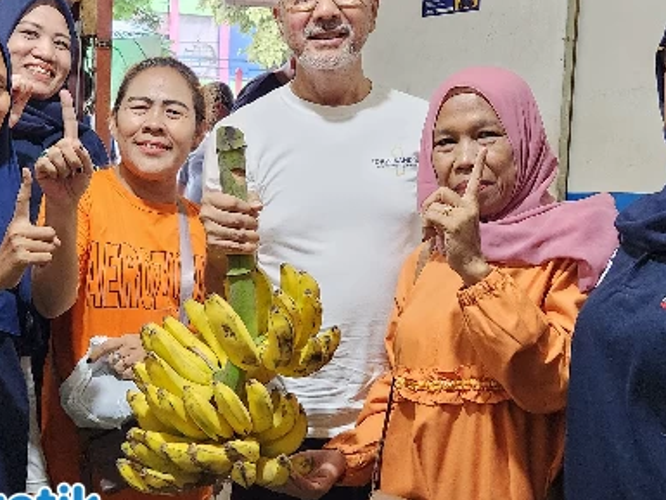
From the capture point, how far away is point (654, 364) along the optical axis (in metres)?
1.12

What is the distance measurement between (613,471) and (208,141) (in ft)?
3.96

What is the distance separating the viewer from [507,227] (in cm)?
146

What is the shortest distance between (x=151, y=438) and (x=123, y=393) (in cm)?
39

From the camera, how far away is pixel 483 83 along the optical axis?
4.97 feet

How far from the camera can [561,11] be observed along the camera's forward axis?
353 centimetres

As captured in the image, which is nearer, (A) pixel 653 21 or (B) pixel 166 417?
(B) pixel 166 417

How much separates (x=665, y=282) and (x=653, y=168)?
221cm

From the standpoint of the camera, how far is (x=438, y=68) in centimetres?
403

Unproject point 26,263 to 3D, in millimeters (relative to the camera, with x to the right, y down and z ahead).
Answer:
(-521, 24, 1519)

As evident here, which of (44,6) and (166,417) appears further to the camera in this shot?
(44,6)

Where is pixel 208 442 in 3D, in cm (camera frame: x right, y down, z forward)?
(-19, 29, 135)

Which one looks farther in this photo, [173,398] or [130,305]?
[130,305]

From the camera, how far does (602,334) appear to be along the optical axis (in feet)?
3.99

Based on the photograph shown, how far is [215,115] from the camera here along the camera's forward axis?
13.1 ft

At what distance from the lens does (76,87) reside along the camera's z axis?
185 inches

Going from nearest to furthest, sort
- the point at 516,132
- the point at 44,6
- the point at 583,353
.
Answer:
1. the point at 583,353
2. the point at 516,132
3. the point at 44,6

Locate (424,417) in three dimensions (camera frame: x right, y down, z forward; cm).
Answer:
(15, 28, 147)

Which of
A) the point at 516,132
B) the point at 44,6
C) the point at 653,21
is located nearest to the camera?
the point at 516,132

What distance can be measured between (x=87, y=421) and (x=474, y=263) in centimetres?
91

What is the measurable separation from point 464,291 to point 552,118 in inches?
95.5

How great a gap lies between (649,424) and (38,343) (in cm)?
124

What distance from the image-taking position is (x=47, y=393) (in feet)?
6.38
